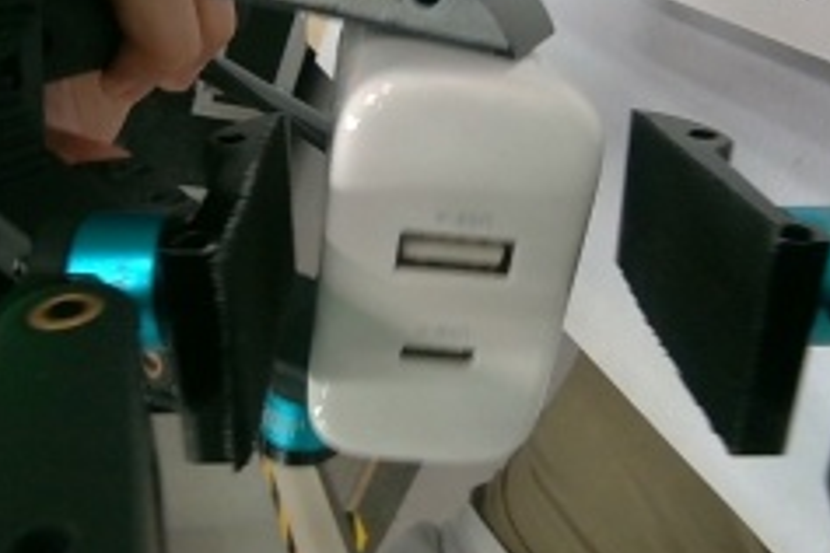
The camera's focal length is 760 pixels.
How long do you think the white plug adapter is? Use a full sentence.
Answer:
Lengthwise, the white plug adapter comes in at around 3.9 cm.
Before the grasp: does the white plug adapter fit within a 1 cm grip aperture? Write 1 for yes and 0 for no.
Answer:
0
